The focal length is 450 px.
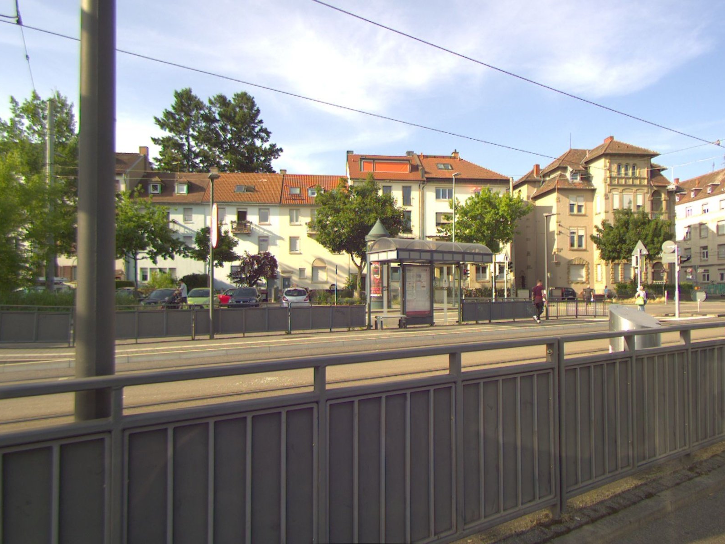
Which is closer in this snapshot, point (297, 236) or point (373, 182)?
point (373, 182)

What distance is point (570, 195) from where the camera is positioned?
51560mm

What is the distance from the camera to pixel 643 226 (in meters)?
40.4

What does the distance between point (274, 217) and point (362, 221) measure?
1499 cm

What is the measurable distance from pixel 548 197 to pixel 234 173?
36.7 m

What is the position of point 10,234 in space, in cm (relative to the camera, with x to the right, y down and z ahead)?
(-1681, -173, 2150)

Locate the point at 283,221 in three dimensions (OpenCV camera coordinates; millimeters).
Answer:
(-8524, -5265, 48283)

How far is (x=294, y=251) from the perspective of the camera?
48.3 metres

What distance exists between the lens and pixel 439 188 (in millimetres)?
52544

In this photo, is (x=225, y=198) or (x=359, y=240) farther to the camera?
(x=225, y=198)

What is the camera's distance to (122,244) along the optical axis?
79.3ft

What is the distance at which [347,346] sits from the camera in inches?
442

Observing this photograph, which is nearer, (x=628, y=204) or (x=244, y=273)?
(x=244, y=273)

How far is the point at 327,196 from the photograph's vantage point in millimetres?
39778

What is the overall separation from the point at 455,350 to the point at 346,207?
27889 millimetres

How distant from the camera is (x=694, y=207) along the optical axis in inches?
2698

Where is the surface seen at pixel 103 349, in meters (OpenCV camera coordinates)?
(-5.53, 1.59, 9.59)

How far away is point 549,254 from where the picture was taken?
52.2 meters

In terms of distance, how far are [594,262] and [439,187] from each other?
64.8 feet

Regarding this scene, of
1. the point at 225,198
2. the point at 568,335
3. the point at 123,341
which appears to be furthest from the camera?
the point at 225,198

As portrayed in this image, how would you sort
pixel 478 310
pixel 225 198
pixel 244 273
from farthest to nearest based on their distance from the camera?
pixel 225 198
pixel 244 273
pixel 478 310

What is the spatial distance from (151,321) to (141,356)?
9.88 feet

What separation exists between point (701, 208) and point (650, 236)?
37573mm
